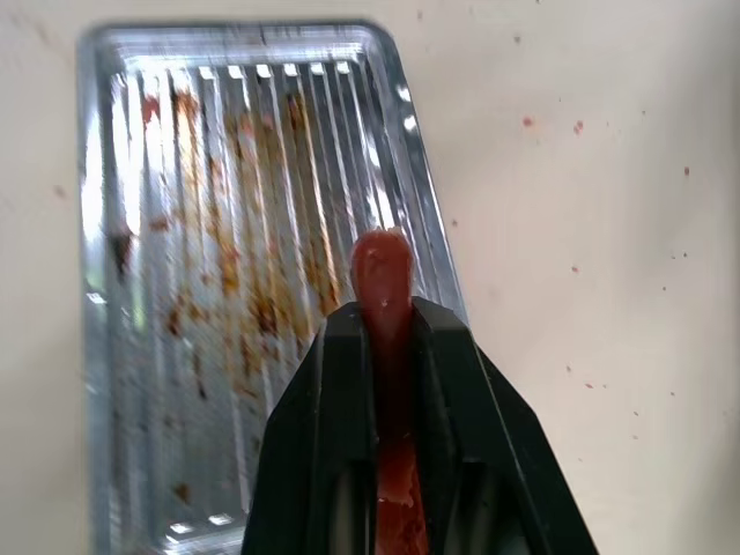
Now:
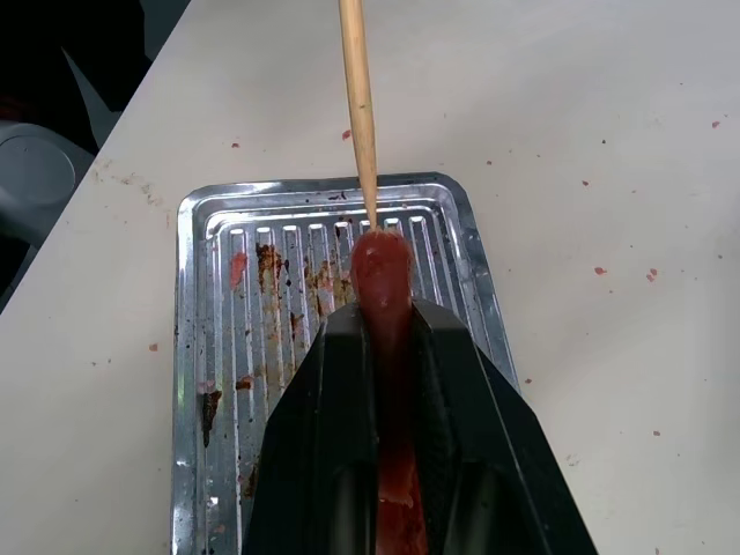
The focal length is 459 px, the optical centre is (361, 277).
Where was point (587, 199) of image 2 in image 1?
[518, 59]
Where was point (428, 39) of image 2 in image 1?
out of view
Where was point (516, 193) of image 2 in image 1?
[447, 50]
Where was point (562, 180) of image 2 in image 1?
[494, 40]
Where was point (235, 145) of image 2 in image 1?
out of view
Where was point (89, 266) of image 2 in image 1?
out of view
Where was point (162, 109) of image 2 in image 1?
out of view
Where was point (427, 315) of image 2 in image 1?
on the gripper
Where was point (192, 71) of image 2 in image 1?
out of view
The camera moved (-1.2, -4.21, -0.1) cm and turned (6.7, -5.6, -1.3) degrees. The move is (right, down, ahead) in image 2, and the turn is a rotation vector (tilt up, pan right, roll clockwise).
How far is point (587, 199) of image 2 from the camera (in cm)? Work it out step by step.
In image 1: (518, 59)
Lens distortion: small
With the camera's turn undone = (518, 59) rotated by (-6.7, 5.6, 1.3) degrees = (566, 119)
Disparity in y = 119 - 199 = -80 px
Pixels from centre = 119 - 277 = -158 px
Depth = (focal length · move down - pixels from centre · move ahead) / disparity = (459 · (-4.21) - (-158) · (-0.1)) / (-80) = (-1932.39 - 15.8) / (-80) = -1948.19 / (-80) = 24.4 cm
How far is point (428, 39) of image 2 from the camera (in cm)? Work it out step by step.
In image 1: out of view, so can't triangulate
Depth by eye ≈ 26.9 cm
